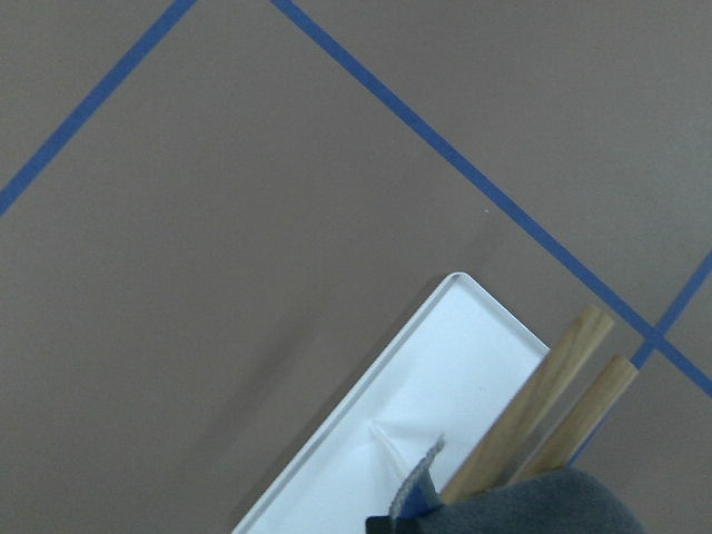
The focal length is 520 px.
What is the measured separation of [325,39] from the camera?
13.99 inches

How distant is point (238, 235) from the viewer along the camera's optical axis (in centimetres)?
34.7

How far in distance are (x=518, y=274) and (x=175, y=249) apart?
0.239 m

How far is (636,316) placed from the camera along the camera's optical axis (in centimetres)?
38.3

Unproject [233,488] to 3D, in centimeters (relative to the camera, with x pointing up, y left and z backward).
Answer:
(-14.6, 8.2, -34.5)

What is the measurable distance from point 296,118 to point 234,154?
49mm

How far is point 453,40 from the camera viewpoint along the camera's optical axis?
366 millimetres

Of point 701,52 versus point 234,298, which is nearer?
point 234,298

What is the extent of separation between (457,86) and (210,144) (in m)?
0.176

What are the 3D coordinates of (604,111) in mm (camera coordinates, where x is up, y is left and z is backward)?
(117, -183, -381)

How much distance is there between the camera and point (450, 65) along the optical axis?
1.201 feet

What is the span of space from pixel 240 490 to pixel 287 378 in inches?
3.14

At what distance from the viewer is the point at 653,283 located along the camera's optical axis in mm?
385

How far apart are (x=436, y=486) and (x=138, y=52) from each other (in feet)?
1.165

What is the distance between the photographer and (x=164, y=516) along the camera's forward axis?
0.340m

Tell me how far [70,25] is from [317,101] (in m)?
0.166

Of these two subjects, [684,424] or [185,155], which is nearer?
[185,155]

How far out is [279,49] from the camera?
0.351 metres

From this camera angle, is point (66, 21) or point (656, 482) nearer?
point (66, 21)

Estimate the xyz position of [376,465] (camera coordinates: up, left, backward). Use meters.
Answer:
(-0.134, -0.014, -0.355)

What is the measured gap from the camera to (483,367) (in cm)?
36.5
